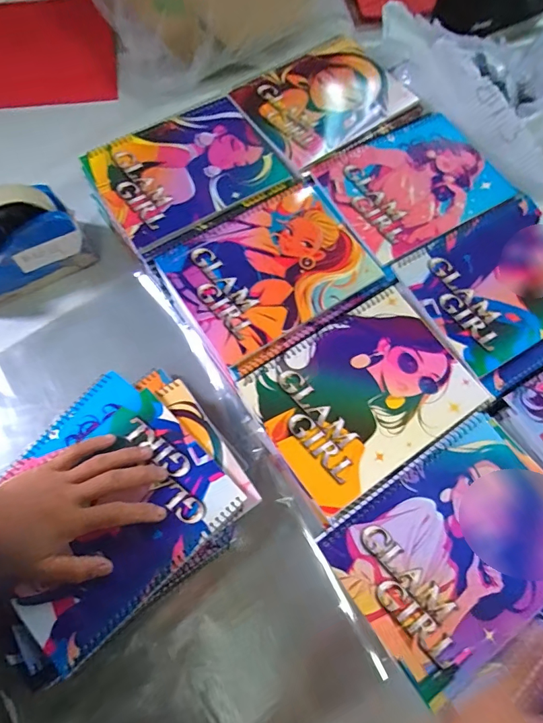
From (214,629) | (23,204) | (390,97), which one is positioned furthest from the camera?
(390,97)

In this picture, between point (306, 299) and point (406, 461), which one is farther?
point (306, 299)

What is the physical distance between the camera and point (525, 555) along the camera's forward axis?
35.4 centimetres

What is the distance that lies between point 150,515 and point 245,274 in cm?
25.2

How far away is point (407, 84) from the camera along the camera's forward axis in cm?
55.4

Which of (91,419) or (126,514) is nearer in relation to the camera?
(126,514)

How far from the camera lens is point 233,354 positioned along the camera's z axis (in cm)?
40.6

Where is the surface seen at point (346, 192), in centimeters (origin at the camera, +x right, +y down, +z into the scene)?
(8.6, -19.3, 48.3)

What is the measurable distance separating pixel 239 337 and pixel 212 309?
4.1 cm

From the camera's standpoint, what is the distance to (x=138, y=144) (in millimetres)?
486

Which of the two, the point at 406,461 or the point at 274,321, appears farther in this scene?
the point at 274,321

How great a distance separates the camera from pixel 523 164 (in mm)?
530

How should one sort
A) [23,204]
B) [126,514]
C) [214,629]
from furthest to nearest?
[23,204], [214,629], [126,514]

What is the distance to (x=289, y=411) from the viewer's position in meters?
0.387

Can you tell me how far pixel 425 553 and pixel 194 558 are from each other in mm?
199

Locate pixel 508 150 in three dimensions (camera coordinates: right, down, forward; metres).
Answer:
(0.291, -0.260, 0.525)

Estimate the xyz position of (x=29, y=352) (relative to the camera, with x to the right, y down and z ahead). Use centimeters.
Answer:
(-27.8, -1.0, 47.2)

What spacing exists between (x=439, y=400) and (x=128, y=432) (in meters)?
0.299

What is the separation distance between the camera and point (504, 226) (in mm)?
479

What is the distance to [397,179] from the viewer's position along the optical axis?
0.495 m

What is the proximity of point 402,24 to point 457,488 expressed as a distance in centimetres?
66.3

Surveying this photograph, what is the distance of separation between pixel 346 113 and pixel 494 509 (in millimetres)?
474

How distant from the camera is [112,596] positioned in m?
0.343
